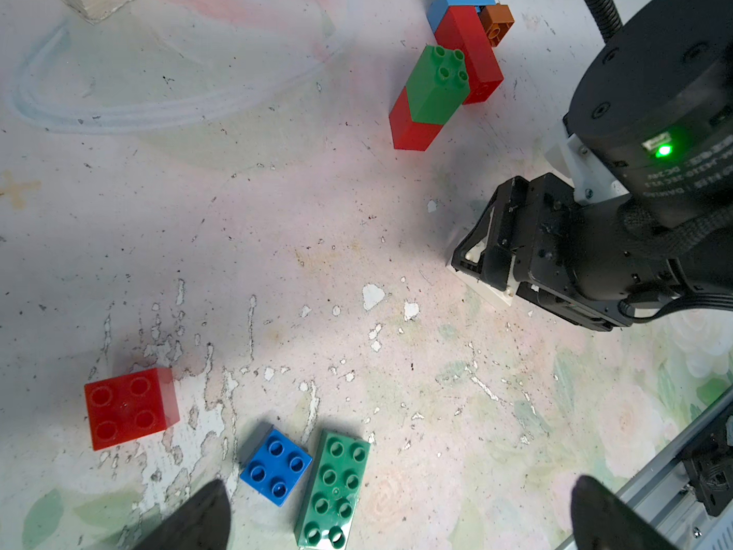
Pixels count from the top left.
1. To pass between the blue square brick at 278,464 and the green oblong brick at 436,82 without going around either, which side of the green oblong brick at 436,82 should the fingers skim past, right or left?
A. right B. left
B. left
2. Does moving the blue square brick at 278,464 rightward, as the camera sees it, eat into the gap between it and the green oblong brick at 436,82?
A. yes B. no
A. yes
